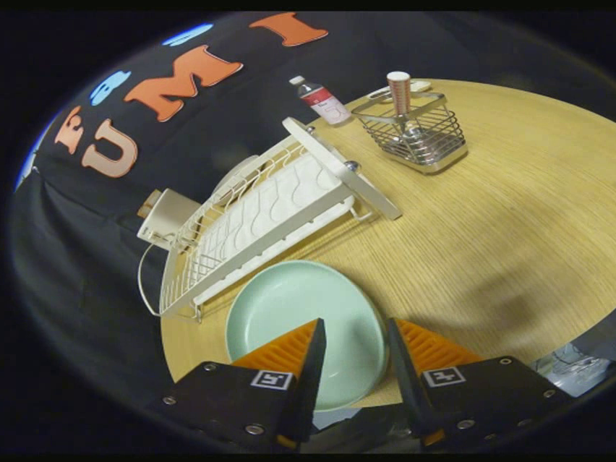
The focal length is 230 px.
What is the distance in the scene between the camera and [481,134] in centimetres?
20.8

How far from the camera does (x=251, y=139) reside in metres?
0.72

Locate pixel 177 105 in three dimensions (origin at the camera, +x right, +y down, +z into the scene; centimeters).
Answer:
(-45.8, -46.9, 55.9)

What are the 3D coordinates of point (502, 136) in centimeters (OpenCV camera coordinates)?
(23.1, -14.0, 18.6)

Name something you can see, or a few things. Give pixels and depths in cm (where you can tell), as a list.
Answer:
- pale green plate (289, 312): 22.8 cm
- wire basket (416, 135)
- spoon (399, 95)
- white adapter (164, 217): 56.8 cm
- small bottle (324, 101): 45.6 cm
- white dish rack (260, 222)

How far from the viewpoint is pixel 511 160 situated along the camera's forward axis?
16.2 centimetres

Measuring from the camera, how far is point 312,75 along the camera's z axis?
1.884 feet

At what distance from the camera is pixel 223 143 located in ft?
2.34

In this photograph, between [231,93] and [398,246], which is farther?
[231,93]

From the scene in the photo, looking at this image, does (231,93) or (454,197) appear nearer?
(454,197)

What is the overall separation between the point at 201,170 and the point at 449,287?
2.808 feet

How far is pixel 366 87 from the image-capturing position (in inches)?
24.58

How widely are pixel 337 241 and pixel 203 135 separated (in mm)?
696

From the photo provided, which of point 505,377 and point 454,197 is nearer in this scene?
point 505,377

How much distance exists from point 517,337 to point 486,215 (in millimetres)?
121

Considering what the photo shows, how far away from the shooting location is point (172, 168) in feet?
2.40

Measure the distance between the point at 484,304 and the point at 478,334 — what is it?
0.03 metres

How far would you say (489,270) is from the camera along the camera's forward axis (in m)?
0.13
